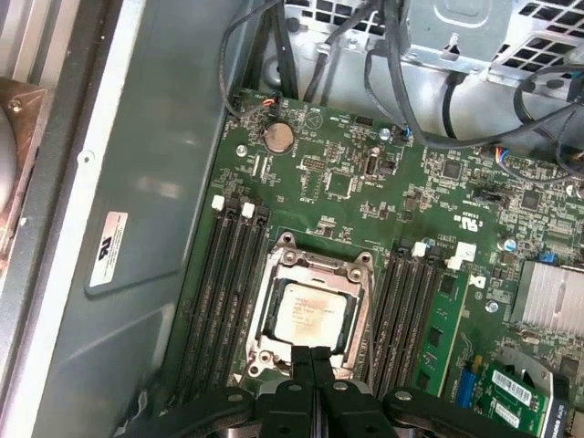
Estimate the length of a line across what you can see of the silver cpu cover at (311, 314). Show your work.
Actual size: about 7.6 cm
Edges: (257, 301), (365, 327)
Apparent size = sqrt((365 - 257)^2 + (327 - 301)^2) = 111 px
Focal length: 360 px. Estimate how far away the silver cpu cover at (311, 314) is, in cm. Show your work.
Depth = focal length * actual size / apparent size = 360 * 7.6 / 111 = 24.6 cm
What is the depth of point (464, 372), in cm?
24.5
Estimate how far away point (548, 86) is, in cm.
26.6
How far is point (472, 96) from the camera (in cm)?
26.5
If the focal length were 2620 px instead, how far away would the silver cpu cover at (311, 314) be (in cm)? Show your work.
Depth = focal length * actual size / apparent size = 2620 * 7.6 / 111 = 179.4 cm
